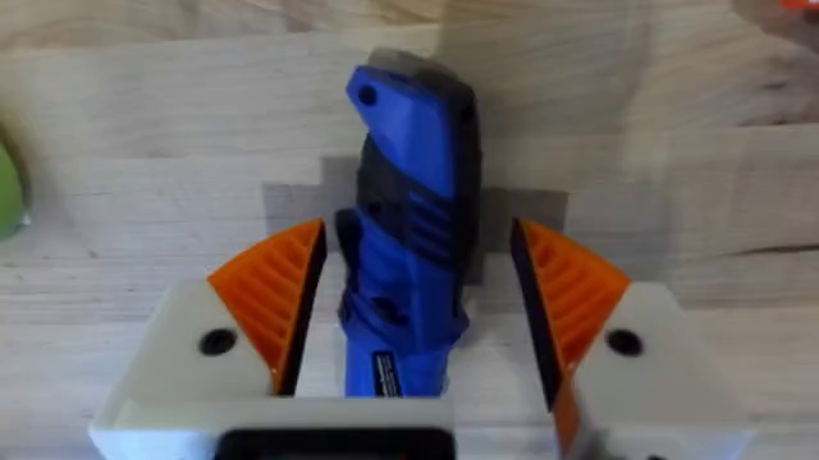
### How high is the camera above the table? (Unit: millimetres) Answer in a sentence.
The lens's height over the table is 184 millimeters.

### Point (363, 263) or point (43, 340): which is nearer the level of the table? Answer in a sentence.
Of point (363, 263) and point (43, 340), point (43, 340) is lower.

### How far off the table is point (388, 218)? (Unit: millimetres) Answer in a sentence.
Measured up from the table, point (388, 218) is at 36 millimeters.

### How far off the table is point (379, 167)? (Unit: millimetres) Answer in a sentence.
Point (379, 167) is 33 millimeters above the table.

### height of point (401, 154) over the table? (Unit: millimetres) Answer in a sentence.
Point (401, 154) is 35 millimeters above the table.

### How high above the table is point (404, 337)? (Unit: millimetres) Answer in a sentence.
Point (404, 337) is 41 millimeters above the table.

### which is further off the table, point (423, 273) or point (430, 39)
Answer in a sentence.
The one that's higher is point (423, 273).

